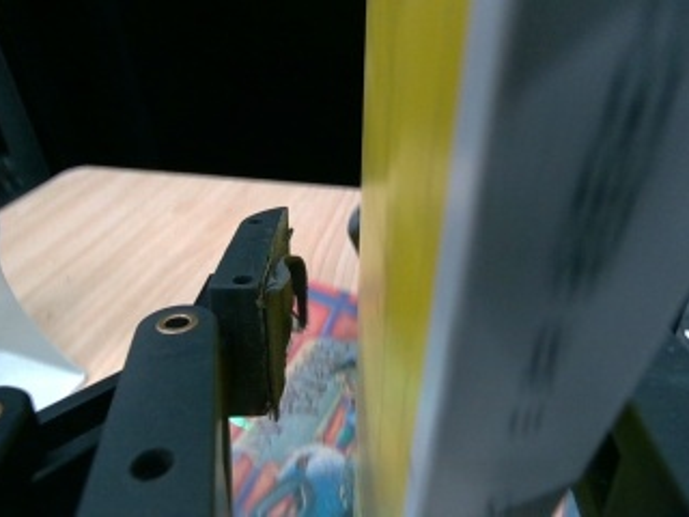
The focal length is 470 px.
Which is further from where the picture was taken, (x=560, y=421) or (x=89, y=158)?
(x=89, y=158)

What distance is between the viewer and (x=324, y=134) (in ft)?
3.297

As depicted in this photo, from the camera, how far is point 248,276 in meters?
0.087

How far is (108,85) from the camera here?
48.87 inches

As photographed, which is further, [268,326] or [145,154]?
[145,154]

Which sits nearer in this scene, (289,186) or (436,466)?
(436,466)

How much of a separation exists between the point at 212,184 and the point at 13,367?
270 mm

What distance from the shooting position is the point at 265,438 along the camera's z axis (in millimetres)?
196

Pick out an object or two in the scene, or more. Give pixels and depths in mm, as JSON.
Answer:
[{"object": "blue book", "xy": [315, 429], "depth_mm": 198}]

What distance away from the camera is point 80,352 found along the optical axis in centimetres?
31.1

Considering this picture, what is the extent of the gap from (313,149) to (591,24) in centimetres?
104.2

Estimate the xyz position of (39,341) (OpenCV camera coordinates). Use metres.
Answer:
(-0.190, 0.052, 0.286)

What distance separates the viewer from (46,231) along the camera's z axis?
442 mm

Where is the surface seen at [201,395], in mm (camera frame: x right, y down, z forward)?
(-19, 18, 62)

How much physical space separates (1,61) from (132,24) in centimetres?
33.8

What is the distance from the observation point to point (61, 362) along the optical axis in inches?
11.50

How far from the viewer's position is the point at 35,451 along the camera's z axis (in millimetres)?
63

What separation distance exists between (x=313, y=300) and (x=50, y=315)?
217 mm
